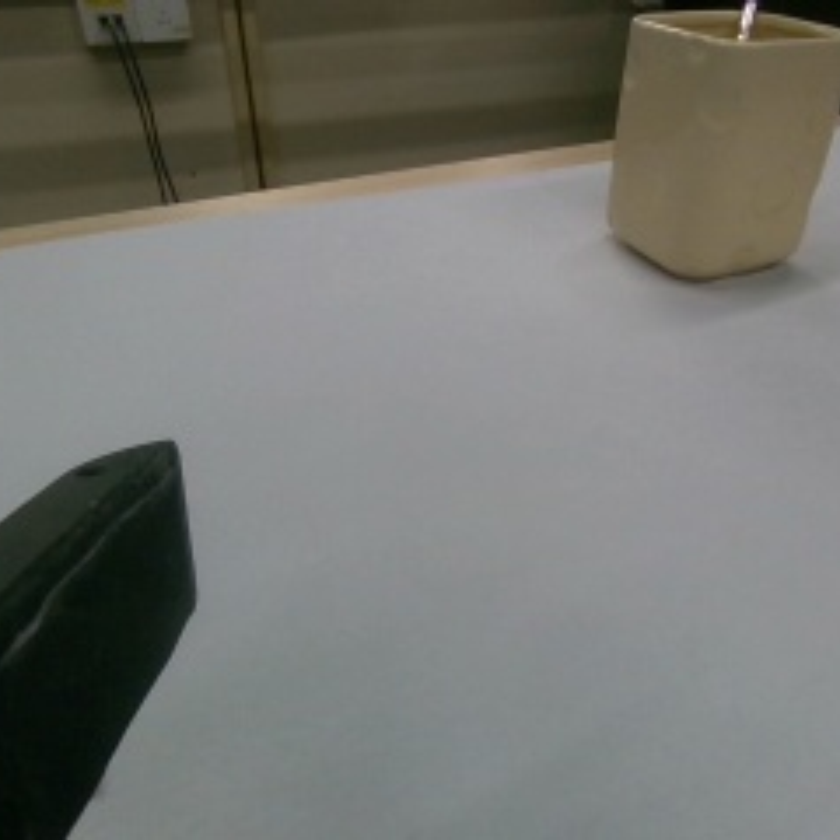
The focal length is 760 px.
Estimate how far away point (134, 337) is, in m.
0.32
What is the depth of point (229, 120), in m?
1.42
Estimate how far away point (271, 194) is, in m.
0.52
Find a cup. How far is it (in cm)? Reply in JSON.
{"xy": [729, 103], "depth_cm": 31.8}
